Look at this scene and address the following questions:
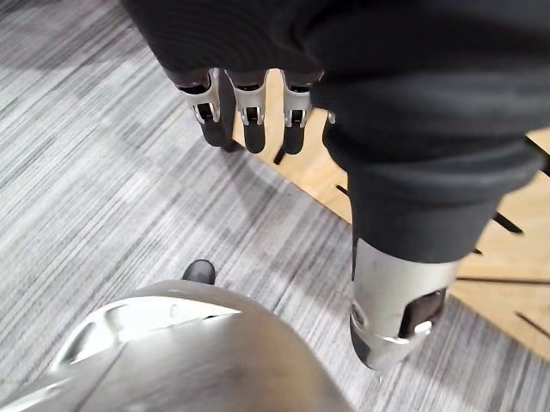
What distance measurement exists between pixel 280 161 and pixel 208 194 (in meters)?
0.184

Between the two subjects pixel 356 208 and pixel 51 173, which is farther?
pixel 51 173

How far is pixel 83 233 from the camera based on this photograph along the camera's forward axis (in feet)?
1.715

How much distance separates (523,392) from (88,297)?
110.2cm

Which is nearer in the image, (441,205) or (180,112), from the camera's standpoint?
(441,205)

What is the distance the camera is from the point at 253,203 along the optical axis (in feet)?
2.031

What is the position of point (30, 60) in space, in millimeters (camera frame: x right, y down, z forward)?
(-564, -344, 574)

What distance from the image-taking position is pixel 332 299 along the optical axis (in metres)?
0.609

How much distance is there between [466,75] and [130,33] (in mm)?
824

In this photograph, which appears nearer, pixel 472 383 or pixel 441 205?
pixel 441 205

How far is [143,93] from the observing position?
613 mm

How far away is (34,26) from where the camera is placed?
593 millimetres

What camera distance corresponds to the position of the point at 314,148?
506 mm

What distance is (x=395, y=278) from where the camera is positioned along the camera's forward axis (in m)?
0.107

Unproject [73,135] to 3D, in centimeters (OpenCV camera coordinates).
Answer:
(-45.0, -17.0, 56.2)

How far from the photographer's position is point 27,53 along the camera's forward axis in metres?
0.575

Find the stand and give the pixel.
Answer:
(506, 257)
